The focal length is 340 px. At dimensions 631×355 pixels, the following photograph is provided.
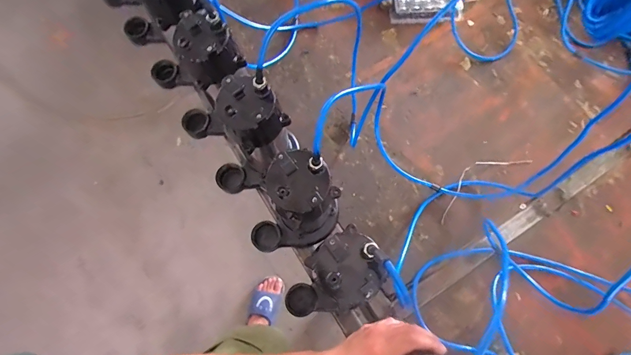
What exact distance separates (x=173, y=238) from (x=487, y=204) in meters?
1.239

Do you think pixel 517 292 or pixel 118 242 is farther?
pixel 118 242

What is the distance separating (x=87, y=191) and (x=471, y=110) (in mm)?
1525

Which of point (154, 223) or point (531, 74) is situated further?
point (154, 223)

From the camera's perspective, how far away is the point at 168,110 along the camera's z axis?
165.3 centimetres

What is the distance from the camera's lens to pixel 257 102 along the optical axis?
487mm

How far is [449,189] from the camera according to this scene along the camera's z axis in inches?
27.05

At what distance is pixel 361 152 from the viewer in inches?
28.34

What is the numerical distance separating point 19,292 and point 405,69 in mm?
1654

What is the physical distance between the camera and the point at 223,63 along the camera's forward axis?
1.740ft

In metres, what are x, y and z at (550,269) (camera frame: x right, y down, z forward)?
(0.430, 0.167, 0.626)

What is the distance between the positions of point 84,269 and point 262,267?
2.396ft

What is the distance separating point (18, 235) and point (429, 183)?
159.6 centimetres

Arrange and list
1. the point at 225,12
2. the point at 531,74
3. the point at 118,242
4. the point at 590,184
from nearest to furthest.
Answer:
the point at 225,12
the point at 590,184
the point at 531,74
the point at 118,242

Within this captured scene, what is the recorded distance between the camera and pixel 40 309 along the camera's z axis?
1354 millimetres

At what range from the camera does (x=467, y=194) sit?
670 mm

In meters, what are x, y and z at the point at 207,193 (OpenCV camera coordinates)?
(-0.453, 0.068, 1.438)

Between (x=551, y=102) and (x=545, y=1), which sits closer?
(x=551, y=102)

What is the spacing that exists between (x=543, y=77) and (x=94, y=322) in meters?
1.738

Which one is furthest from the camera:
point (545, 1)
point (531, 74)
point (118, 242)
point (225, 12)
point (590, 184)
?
point (118, 242)

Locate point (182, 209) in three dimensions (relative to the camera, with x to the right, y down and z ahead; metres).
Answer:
(-0.561, 0.133, 1.439)

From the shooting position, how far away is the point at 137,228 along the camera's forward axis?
1462 millimetres

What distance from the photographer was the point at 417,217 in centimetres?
65.8
